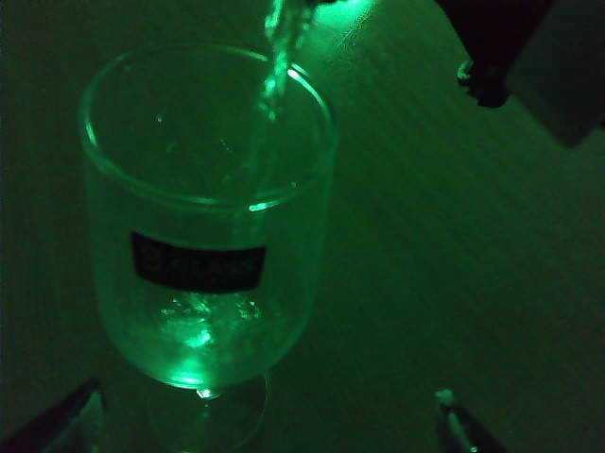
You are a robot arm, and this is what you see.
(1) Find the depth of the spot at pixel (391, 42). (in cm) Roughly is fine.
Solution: About 56 cm from the camera.
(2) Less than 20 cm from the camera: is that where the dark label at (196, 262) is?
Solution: Yes
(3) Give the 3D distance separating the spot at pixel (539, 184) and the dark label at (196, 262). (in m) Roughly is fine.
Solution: They're about 0.44 m apart.
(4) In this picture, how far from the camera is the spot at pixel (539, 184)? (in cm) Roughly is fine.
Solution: I'd estimate 44 cm.
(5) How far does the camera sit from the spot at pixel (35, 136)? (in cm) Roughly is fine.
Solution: Its depth is about 37 cm.
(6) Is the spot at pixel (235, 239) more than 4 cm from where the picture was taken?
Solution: Yes
